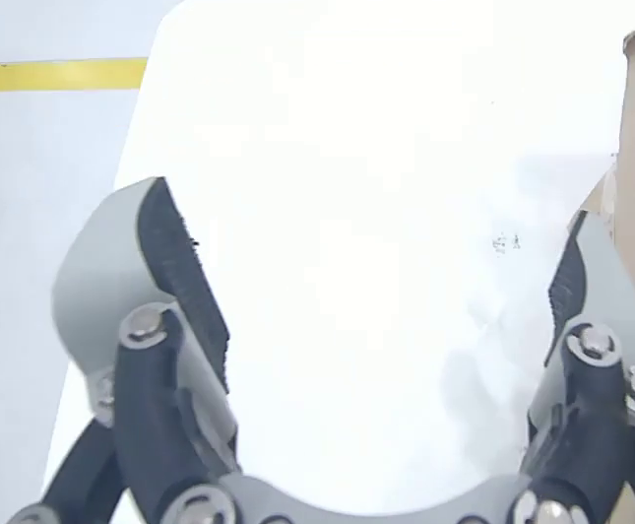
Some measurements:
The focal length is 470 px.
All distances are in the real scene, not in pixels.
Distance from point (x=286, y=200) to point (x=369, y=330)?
149 mm
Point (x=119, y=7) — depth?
1411 mm
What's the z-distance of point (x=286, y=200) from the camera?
467 mm
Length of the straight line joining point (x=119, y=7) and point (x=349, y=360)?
1450 mm
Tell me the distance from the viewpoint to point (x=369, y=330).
424 mm
